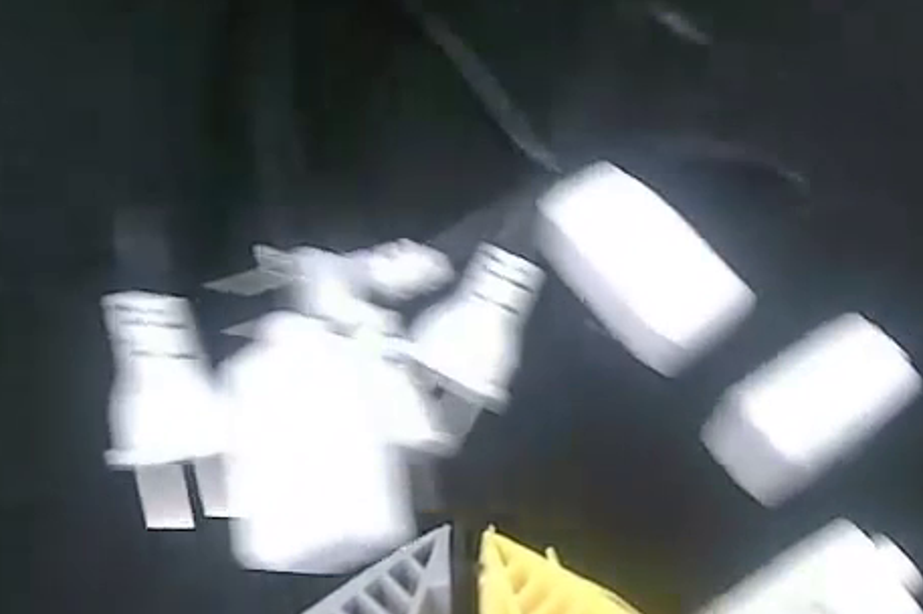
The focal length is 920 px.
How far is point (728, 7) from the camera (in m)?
0.31
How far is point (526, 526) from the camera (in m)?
0.23
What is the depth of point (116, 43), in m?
0.25
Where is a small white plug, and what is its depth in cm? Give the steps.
Pixel: (818, 400)
Edge pixels: (726, 468), (894, 342)
Span in the image = sqrt((894 - 726)^2 + (468 - 342)^2) = 210 px
Physical span ≈ 5.3 cm
Depth = focal length * physical span / span in the image = 920 * 5.3 / 210 = 23.2 cm
